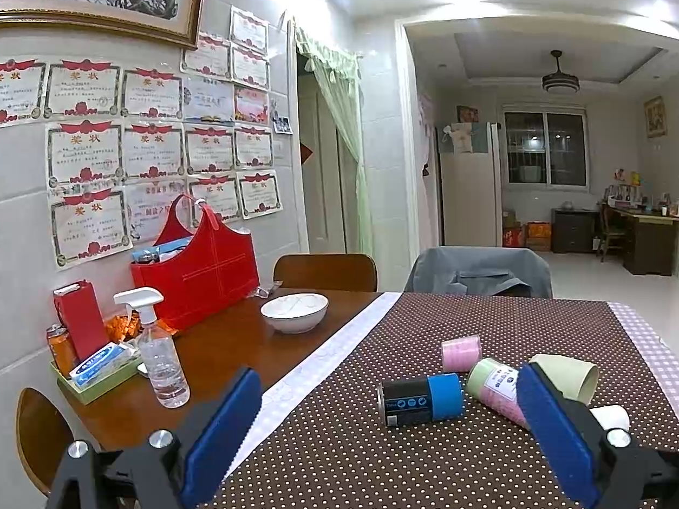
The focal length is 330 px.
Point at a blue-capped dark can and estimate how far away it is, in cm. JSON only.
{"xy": [433, 397], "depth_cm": 42.1}
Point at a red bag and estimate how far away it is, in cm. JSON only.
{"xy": [214, 272], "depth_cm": 91.8}
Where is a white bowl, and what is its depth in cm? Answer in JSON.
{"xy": [283, 319], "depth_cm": 73.2}
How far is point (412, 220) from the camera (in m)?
2.55
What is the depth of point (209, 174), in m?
1.10
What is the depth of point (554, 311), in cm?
77.2
